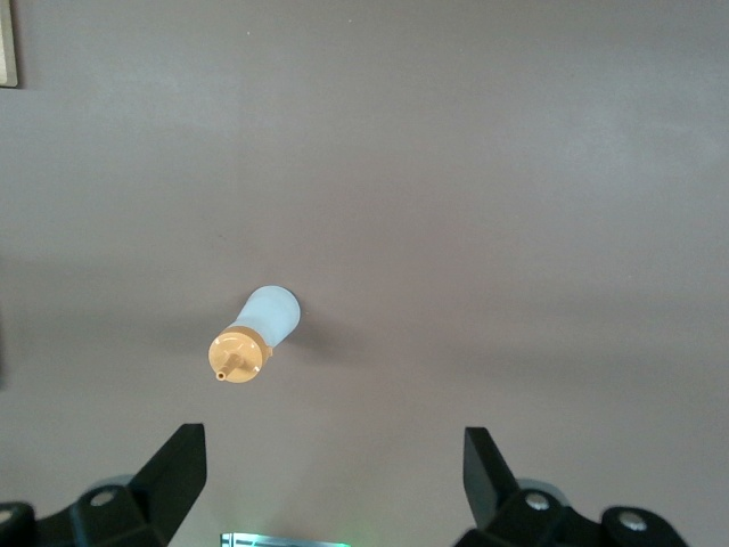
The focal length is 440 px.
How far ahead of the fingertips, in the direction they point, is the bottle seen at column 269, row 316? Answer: 32.8 cm
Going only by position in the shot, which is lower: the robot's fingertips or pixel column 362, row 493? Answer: Pixel column 362, row 493
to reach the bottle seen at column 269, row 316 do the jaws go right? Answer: Nope
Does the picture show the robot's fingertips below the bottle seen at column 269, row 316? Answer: Yep
